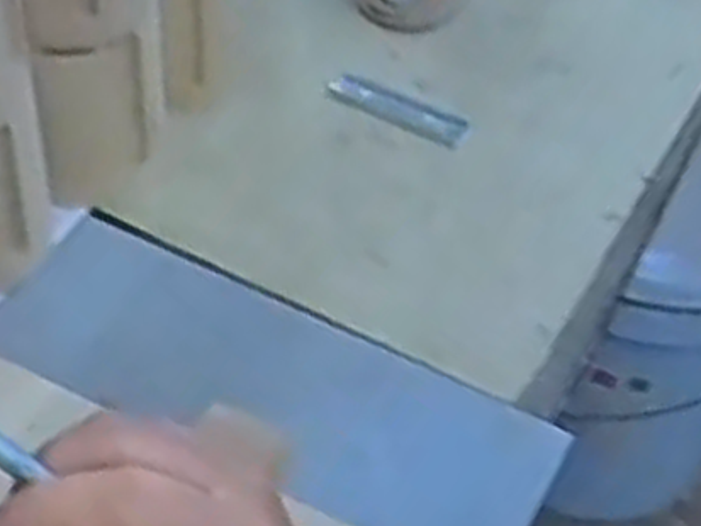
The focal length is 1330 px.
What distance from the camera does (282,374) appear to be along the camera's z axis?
598 mm

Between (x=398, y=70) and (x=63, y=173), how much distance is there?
0.21 meters

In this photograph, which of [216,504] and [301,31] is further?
[301,31]

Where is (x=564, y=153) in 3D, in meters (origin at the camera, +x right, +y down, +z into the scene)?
(0.111, -0.057, 0.689)

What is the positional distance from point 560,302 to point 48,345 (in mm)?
242

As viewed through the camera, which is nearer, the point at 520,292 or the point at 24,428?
the point at 24,428

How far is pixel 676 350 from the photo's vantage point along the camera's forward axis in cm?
112.6

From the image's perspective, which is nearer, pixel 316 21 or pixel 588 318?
pixel 588 318

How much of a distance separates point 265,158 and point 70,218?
0.335 feet

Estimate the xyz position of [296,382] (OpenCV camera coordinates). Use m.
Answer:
(-0.024, 0.053, 0.595)

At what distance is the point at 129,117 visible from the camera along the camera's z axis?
63.7 centimetres

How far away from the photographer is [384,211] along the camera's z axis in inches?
26.08

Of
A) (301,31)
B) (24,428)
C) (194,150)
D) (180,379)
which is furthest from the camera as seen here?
(301,31)

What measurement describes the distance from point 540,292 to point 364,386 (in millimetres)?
104

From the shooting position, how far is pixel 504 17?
74.8cm

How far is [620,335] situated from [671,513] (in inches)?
13.91

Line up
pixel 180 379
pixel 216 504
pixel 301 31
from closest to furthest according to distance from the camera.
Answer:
pixel 216 504, pixel 180 379, pixel 301 31

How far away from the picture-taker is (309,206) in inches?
25.98

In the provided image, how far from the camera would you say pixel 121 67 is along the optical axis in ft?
2.01

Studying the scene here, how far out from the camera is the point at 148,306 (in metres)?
0.62

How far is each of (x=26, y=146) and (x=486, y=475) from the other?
0.25 m

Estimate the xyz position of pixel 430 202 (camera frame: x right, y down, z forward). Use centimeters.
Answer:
(4.0, -3.0, 66.4)

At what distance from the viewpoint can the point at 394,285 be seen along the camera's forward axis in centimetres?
63.1
